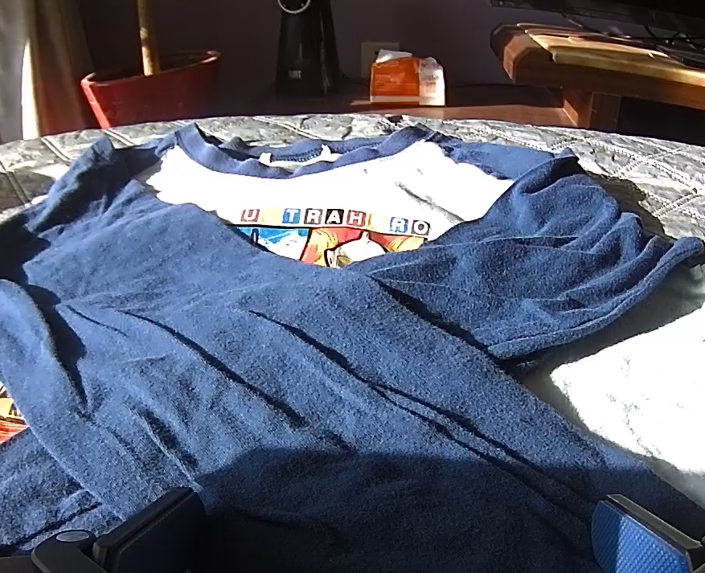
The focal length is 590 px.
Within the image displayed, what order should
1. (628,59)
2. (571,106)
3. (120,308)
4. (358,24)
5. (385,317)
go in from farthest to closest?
(358,24) > (571,106) > (628,59) > (120,308) > (385,317)

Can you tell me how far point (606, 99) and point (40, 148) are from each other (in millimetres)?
765

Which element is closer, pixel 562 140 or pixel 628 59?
pixel 562 140

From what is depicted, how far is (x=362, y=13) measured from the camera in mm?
1161

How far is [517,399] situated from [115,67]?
1.07 m

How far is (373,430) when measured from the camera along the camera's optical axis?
0.537 ft

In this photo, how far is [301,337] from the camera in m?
0.20

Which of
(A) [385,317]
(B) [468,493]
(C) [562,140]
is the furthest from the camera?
(C) [562,140]

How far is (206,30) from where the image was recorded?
3.882 ft

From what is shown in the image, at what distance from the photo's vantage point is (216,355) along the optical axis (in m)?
0.19

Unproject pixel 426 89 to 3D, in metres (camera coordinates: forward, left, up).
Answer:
(0.994, -0.121, 0.342)

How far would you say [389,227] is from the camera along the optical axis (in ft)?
0.94

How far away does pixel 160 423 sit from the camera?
16.8cm

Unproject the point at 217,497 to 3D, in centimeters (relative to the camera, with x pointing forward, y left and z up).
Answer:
(14.7, 3.6, -5.4)

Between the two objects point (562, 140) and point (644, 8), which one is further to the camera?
point (644, 8)

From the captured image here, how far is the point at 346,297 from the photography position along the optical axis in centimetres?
21.1

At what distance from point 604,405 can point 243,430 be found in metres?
0.11

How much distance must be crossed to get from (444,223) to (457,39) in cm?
101.9

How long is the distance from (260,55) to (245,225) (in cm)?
103.2

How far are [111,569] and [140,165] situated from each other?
0.34m

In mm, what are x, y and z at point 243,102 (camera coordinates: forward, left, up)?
(1074, 204, 345)

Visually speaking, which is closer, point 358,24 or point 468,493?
point 468,493

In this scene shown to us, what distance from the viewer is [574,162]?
0.31 meters
